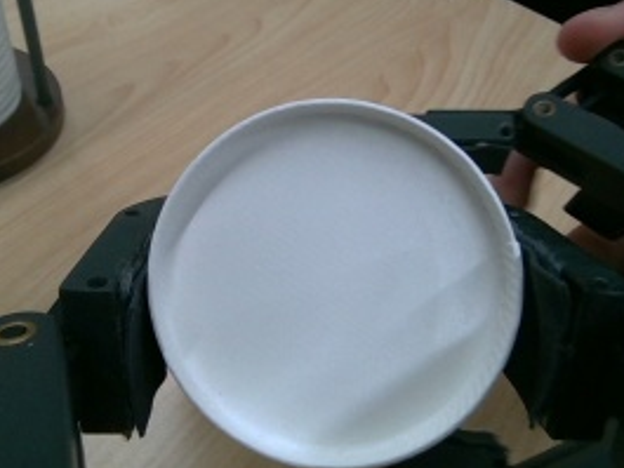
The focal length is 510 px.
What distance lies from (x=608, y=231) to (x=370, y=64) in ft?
0.756

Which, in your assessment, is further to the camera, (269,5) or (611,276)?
(269,5)

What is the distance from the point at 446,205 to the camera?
0.283 feet

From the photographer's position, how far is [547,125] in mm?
132

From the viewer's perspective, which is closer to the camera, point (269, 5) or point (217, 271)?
point (217, 271)

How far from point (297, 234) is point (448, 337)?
0.095 feet

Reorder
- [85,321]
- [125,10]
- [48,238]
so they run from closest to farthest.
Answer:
[85,321], [48,238], [125,10]

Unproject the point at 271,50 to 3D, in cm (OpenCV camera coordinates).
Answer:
(-2.7, -12.3, 34.0)

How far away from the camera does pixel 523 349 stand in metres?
0.090

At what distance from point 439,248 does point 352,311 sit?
18 millimetres

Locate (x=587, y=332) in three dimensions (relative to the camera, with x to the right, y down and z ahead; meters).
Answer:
(0.039, 0.014, 0.076)

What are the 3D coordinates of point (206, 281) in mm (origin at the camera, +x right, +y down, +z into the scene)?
(-18, 8, 84)

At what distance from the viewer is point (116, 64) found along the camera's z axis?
298 millimetres

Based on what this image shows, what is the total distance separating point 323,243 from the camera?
85 millimetres

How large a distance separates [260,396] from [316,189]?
35 mm

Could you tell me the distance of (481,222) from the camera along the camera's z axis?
0.086 metres

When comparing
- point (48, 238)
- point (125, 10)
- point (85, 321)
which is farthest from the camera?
point (125, 10)

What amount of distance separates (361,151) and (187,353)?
4.4 cm

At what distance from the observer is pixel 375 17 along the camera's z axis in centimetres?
39.7

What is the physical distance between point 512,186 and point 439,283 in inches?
3.53

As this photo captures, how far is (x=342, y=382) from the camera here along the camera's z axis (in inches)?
3.19

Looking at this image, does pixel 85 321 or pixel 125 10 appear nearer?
pixel 85 321

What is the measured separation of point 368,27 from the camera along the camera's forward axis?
385 millimetres
